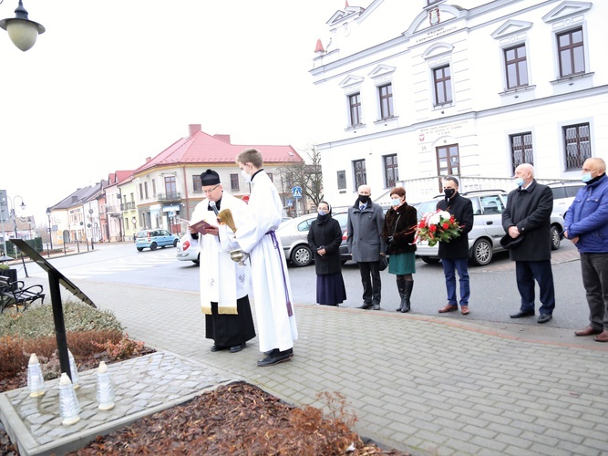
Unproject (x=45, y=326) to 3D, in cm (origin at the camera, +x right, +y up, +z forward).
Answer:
(-393, -149, 765)

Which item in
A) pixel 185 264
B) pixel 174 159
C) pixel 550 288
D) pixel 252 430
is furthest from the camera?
pixel 174 159

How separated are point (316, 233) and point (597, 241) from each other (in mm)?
4420

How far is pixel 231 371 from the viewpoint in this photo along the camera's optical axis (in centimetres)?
523

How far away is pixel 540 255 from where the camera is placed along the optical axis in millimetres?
6607

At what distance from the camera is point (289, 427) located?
3669 millimetres

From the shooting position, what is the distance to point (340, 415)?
3.97 meters

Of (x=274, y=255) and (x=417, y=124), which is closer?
(x=274, y=255)

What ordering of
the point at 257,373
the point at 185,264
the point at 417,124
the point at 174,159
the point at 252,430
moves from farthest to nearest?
the point at 174,159, the point at 417,124, the point at 185,264, the point at 257,373, the point at 252,430

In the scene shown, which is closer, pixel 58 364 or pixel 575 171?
pixel 58 364

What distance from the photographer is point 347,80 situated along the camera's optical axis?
33.6 meters

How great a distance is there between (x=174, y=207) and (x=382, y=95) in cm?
3669

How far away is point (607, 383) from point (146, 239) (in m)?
37.1

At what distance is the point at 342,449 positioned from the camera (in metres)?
3.22

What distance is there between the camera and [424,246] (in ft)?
41.8

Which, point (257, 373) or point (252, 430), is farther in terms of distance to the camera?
point (257, 373)

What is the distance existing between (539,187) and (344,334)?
10.8 feet

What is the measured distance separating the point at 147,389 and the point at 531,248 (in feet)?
16.6

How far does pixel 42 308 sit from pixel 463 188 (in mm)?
22116

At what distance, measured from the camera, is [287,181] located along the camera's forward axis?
173ft

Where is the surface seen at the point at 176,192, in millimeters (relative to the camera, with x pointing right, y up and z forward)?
(-15507, 4267, 61071)

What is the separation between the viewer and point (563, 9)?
2344cm

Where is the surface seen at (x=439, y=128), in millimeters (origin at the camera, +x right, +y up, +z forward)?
(7782, 5721, 28730)
